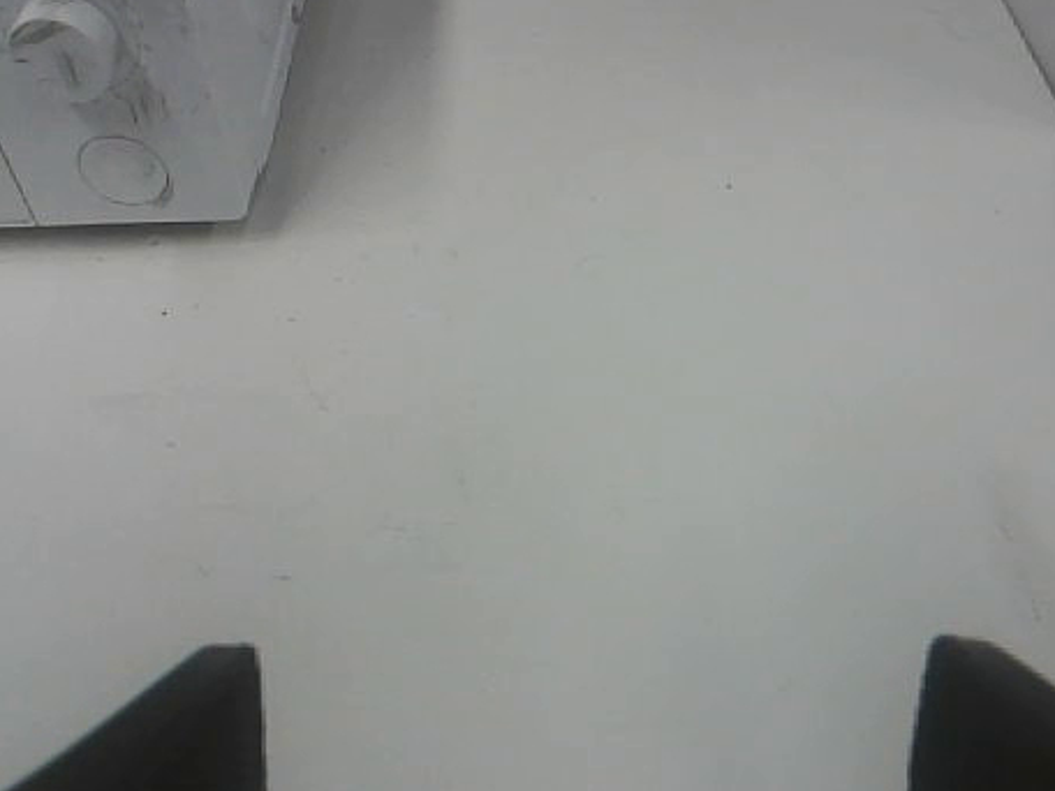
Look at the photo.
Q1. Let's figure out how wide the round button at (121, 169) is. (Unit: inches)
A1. 1.4 inches

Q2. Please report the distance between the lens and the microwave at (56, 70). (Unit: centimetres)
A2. 43.4 centimetres

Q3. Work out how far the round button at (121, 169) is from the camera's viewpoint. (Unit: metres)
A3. 0.492 metres

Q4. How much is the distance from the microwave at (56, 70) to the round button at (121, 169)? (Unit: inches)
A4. 2.4 inches

